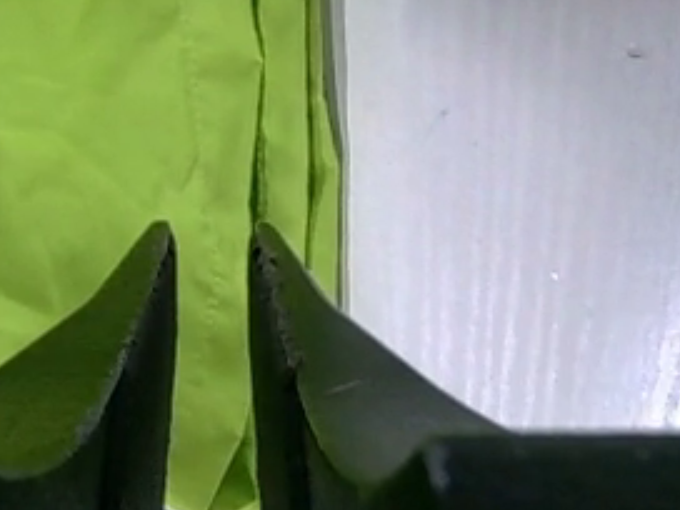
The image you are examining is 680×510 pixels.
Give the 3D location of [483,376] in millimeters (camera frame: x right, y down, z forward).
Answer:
(31, 27, 225)

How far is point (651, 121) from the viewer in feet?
0.57

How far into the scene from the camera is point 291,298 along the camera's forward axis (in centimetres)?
11.5

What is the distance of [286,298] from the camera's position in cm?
11.5

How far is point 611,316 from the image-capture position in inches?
7.91

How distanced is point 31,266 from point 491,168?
138 millimetres

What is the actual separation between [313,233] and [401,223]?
0.02m

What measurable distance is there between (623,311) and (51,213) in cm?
14.3

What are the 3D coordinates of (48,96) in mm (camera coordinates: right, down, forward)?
(-72, -39, 229)

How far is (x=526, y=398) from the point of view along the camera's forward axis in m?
0.22

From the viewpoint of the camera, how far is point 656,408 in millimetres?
205

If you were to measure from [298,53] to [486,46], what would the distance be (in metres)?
0.04

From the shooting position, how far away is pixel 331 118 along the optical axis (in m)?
0.21

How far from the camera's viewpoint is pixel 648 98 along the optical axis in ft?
0.56

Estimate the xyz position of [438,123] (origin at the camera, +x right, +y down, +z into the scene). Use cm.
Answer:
(1.9, -2.6, 19.5)

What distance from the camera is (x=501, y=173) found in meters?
0.20
